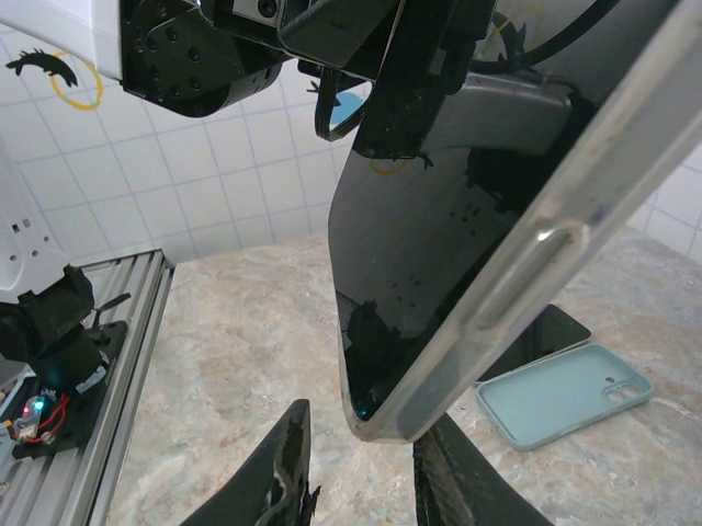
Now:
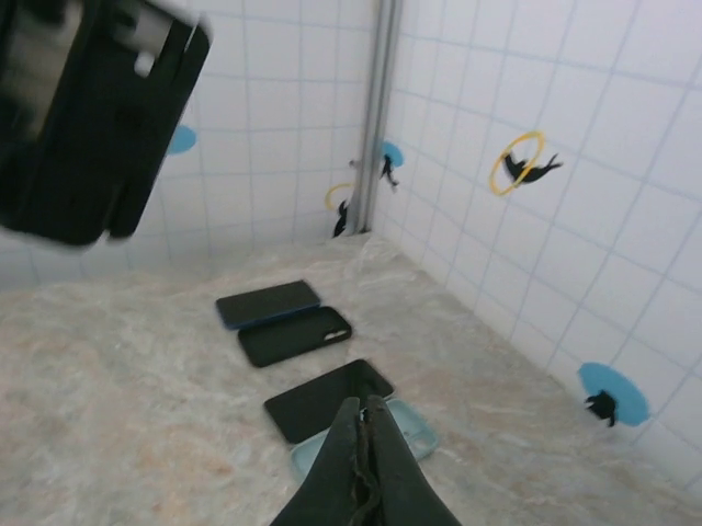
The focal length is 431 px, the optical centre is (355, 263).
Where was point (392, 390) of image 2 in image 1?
[587, 336]
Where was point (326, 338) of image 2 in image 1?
hidden
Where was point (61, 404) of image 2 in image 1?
[267, 339]
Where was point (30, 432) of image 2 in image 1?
[246, 358]
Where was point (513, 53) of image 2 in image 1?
out of view
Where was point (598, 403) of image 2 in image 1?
out of view
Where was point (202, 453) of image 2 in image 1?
hidden
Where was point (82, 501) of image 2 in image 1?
hidden
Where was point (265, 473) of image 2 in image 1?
[453, 407]
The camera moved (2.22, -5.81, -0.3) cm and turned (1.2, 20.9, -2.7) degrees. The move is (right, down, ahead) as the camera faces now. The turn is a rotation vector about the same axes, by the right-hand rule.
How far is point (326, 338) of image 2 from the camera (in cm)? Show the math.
Same point in image 1: hidden, so can't triangulate
Depth ≈ 58.8 cm
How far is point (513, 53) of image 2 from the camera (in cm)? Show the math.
Same point in image 1: out of view, so can't triangulate
Depth ≈ 55.8 cm
